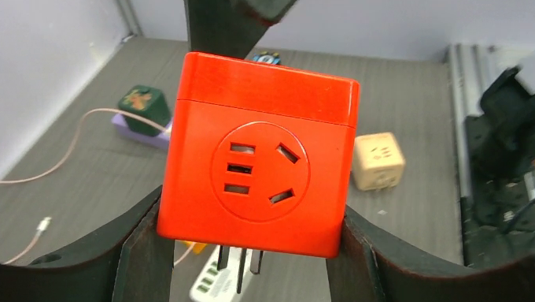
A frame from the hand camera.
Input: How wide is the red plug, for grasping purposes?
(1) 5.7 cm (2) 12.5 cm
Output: (1) 5.7 cm
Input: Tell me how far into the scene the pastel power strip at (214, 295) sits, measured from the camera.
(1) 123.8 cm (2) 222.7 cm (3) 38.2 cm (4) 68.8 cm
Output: (3) 38.2 cm
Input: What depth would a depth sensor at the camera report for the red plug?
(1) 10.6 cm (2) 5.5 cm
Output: (1) 10.6 cm
